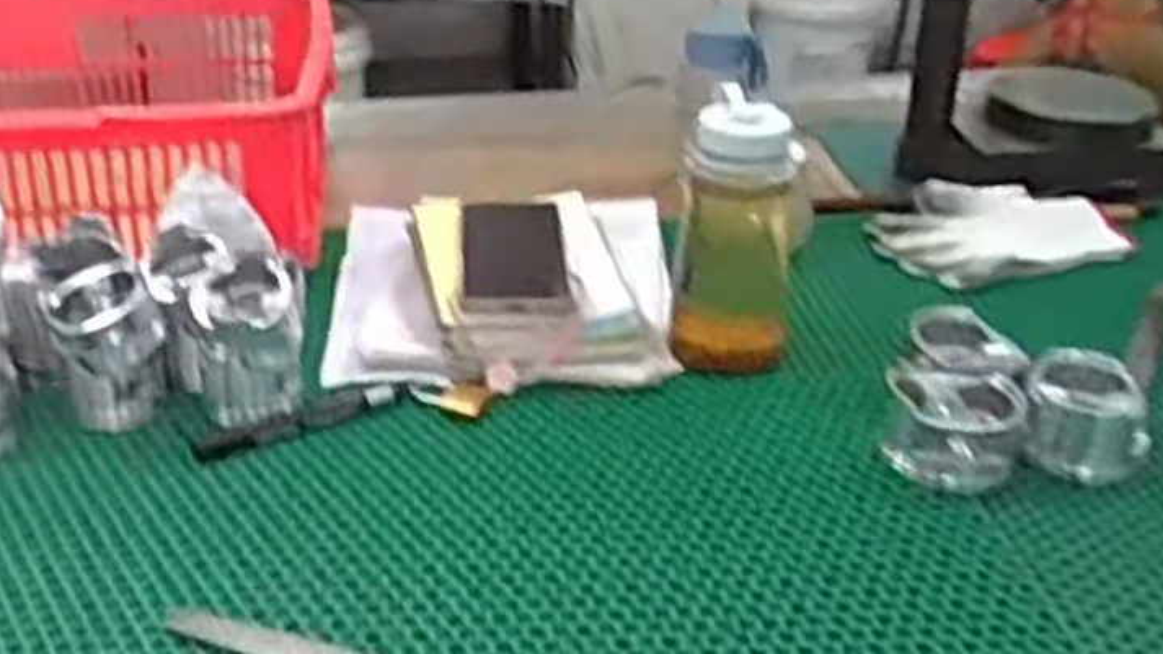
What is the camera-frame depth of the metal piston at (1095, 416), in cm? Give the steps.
Edge pixels: (1087, 349), (1087, 486)
Actual size across the line of sight ≈ 8.2 cm
Size in the image = 486 - 349 = 137 px
Focal length ≈ 1290 px
Distance from the camera = focal length * actual size / size in the image = 1290 * 8.2 / 137 = 77.2 cm
